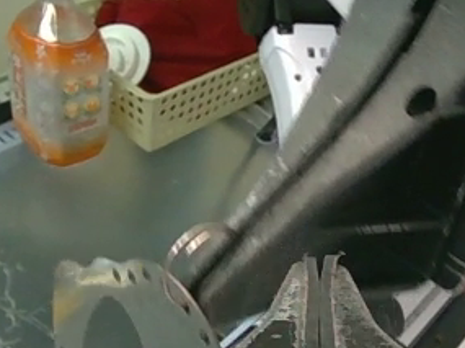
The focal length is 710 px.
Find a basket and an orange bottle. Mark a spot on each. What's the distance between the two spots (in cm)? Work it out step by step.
Basket: at (155, 118), depth: about 76.9 cm
Orange bottle: at (59, 58), depth: about 66.5 cm
Gap across the image: about 8.1 cm
Depth gap = 76.9 - 66.5 = 10.4 cm
Straight-line distance = sqrt(gap across the image^2 + depth gap^2) = sqrt(8.1^2 + 10.4^2) = 13.2 cm
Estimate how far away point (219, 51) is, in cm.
88.5
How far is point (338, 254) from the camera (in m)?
0.194
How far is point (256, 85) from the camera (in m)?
0.891
